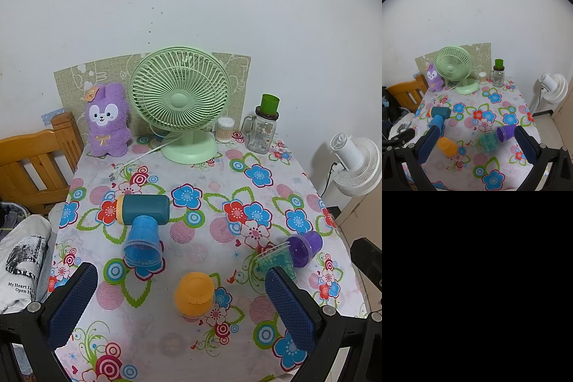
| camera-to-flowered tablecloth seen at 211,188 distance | 51.5 centimeters |
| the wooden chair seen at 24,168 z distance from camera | 62.2 centimeters |
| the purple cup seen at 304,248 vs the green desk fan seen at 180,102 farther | the green desk fan |
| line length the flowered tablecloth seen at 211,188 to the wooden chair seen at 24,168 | 75.3 centimeters |
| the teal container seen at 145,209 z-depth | 39.9 centimeters |
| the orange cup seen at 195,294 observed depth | 26.6 centimeters |
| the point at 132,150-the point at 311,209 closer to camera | the point at 311,209 |
